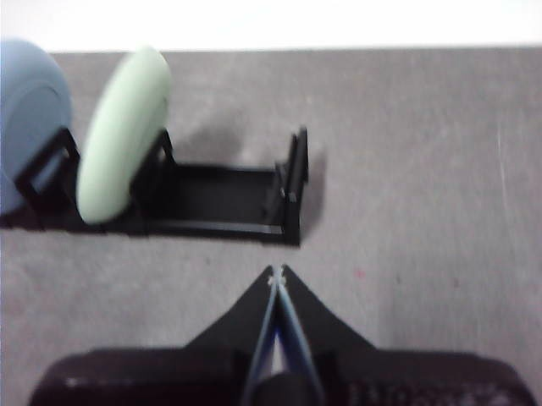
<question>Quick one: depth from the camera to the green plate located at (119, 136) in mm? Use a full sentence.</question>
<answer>From the viewpoint of this photo, the green plate located at (119, 136) is 324 mm away.</answer>
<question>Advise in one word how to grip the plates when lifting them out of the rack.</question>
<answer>Gently</answer>
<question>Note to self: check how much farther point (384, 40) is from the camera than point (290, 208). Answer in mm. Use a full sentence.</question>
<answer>The depth offset of point (384, 40) relative to point (290, 208) is 359 mm.</answer>
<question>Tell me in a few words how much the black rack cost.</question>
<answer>Can't tell from the photo.</answer>
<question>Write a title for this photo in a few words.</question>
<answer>Gripper facing a dish rack</answer>
